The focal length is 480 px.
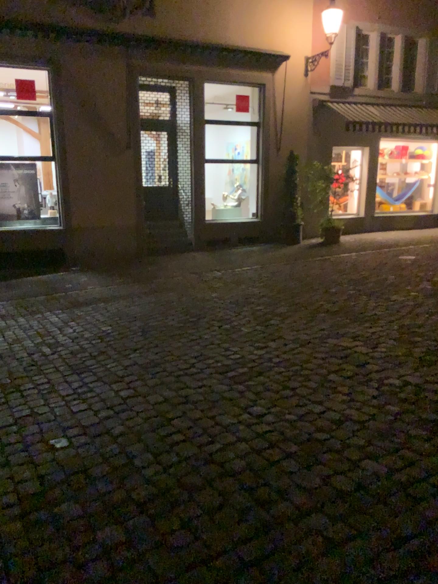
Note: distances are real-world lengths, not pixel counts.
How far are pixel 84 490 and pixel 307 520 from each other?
1172mm

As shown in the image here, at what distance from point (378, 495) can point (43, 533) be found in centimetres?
160

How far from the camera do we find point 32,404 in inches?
144

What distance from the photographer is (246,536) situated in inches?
83.5

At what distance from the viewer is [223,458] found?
2760mm

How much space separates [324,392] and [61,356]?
8.47 ft

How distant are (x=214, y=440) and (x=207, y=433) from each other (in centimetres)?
10

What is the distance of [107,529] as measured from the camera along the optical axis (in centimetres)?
224

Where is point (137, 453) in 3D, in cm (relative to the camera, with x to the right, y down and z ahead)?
(-48, 100, 286)

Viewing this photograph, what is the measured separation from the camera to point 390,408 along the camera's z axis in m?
3.24

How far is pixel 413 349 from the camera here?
14.3 ft

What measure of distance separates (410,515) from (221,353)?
254 cm

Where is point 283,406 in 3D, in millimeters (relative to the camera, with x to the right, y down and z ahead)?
(455, 847, 3393)

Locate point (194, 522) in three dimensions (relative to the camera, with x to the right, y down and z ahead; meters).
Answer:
(-0.11, 1.10, 2.24)

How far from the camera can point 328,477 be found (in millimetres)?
2527

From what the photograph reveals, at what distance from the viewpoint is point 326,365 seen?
13.5 ft

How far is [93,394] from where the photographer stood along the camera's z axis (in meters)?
3.76
